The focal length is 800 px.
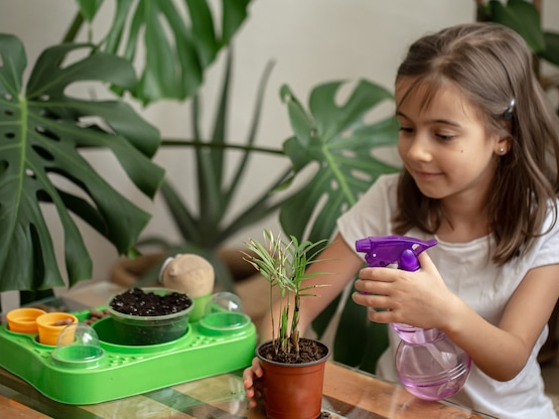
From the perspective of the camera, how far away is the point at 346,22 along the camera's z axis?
2.87m

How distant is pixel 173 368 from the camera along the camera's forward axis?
121 centimetres

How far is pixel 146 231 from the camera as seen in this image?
299cm

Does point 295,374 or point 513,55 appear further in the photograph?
point 513,55

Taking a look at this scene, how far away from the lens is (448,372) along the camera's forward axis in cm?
114

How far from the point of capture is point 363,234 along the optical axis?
5.14ft

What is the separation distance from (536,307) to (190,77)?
1.15 meters

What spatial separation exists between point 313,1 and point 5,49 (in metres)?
1.43

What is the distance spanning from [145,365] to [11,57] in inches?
32.1

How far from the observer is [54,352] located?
1.18m

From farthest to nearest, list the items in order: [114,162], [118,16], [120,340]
[114,162]
[118,16]
[120,340]

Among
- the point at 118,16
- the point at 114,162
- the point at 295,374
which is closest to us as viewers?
the point at 295,374

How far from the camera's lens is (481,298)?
1452 millimetres

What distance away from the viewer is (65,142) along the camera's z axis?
1611 mm

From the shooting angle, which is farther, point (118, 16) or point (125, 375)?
point (118, 16)

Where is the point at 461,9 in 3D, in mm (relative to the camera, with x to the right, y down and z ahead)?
(633, -694, 2783)

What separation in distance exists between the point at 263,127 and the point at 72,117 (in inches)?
54.6

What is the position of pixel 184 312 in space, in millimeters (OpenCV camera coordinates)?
(-145, 158, 1233)

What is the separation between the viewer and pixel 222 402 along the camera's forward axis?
3.80ft

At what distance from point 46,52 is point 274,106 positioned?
4.51 ft

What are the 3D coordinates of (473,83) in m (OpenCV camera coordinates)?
(0.33, -0.21, 1.35)

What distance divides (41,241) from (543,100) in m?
0.93
